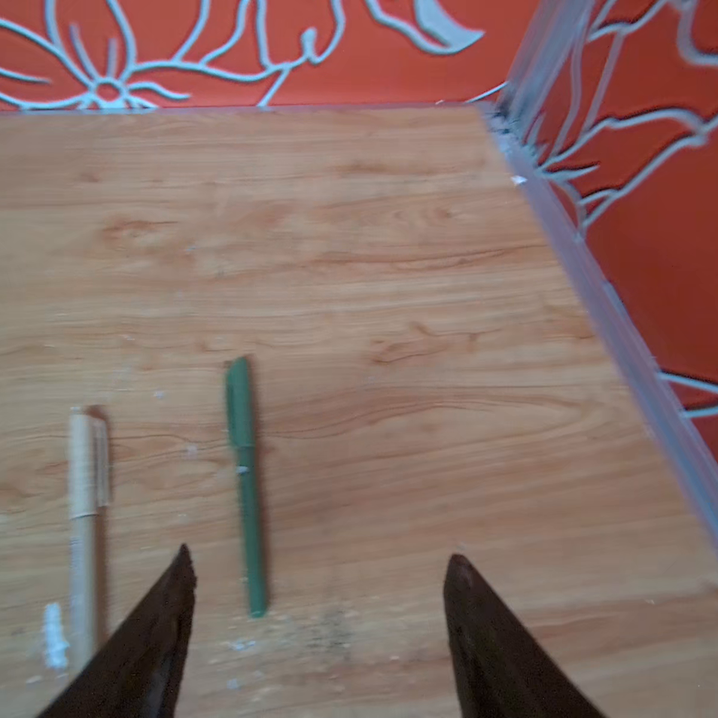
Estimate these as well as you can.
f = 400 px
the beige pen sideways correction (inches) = 5.4 to the left
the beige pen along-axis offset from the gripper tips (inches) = 5.3
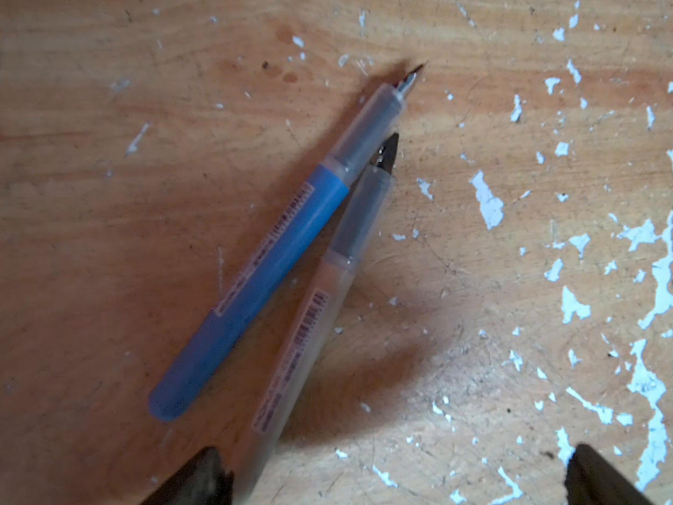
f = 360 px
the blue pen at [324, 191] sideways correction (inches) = 0.7 to the left
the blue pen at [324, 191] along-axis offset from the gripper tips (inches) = 1.6
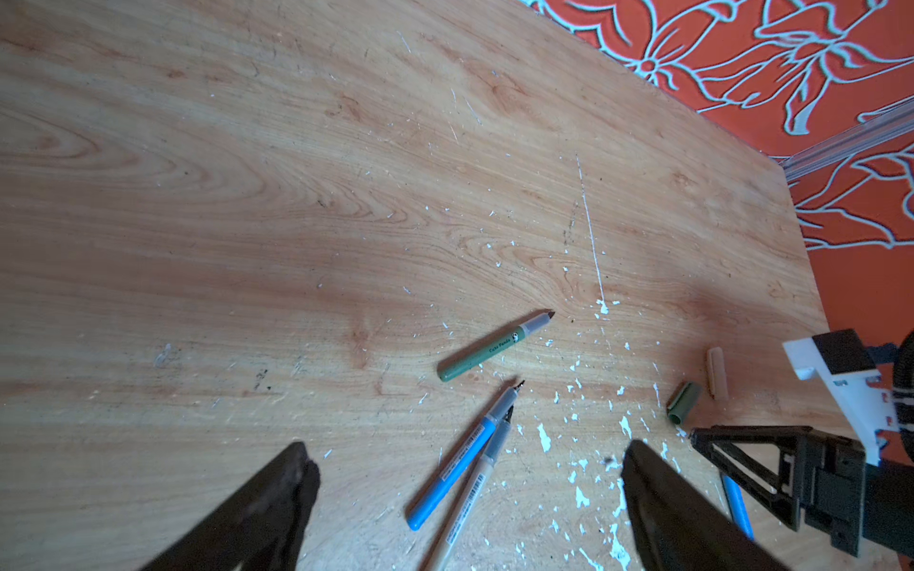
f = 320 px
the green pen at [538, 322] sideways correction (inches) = 2.7 to the right
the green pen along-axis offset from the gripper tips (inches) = 6.8
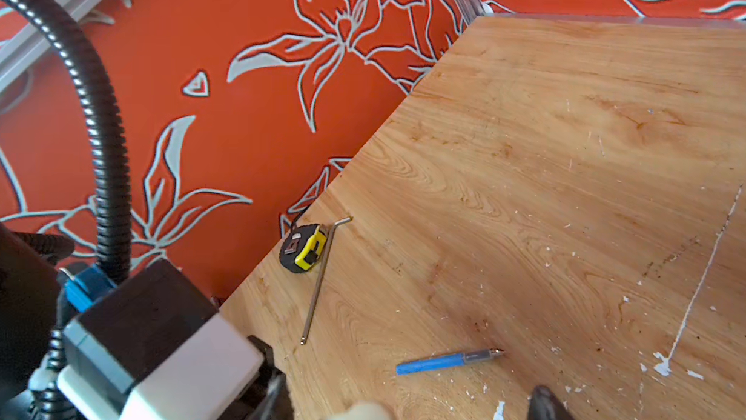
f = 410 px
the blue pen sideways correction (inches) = 2.0 to the right
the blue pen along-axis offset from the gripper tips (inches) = 8.8
